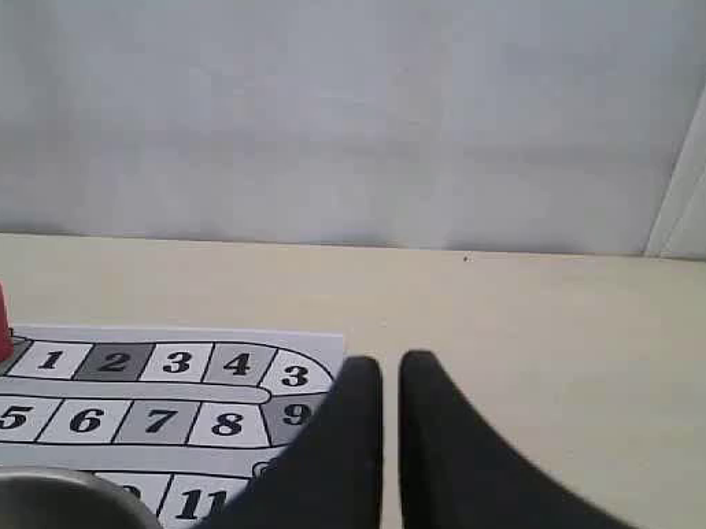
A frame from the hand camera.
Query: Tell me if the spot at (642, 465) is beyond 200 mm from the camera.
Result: yes
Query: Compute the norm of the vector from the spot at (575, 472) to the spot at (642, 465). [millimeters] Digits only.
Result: 47
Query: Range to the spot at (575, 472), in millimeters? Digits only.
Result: 431
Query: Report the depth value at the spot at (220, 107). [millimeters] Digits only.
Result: 663
